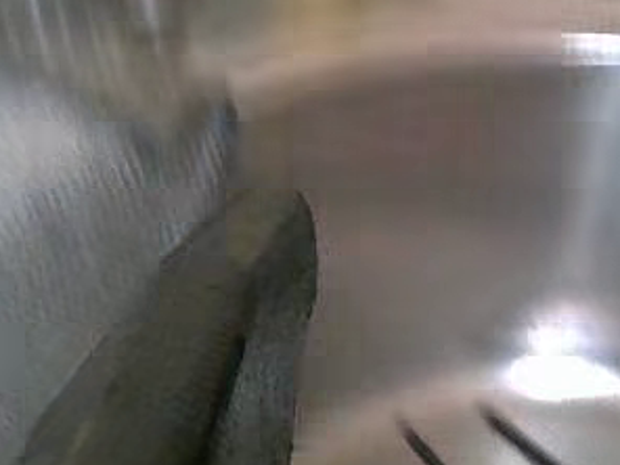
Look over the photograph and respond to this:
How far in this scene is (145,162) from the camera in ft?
0.82

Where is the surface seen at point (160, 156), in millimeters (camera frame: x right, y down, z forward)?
(-43, -23, 253)

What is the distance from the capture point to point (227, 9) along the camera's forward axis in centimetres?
32.4

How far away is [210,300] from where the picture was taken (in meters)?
0.07

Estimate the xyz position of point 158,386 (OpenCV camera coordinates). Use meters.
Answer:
(-0.011, 0.011, 0.065)

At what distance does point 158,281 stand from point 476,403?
28.1 cm

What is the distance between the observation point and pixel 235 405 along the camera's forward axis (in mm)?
68

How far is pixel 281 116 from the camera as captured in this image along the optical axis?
0.903ft

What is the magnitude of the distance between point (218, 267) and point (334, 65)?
224mm

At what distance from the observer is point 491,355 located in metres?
0.33

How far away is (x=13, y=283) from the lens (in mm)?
221

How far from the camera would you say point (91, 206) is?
0.24m

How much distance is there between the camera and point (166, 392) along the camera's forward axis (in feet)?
0.21

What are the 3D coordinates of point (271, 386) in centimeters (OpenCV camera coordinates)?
(-0.3, 1.3, 7.8)
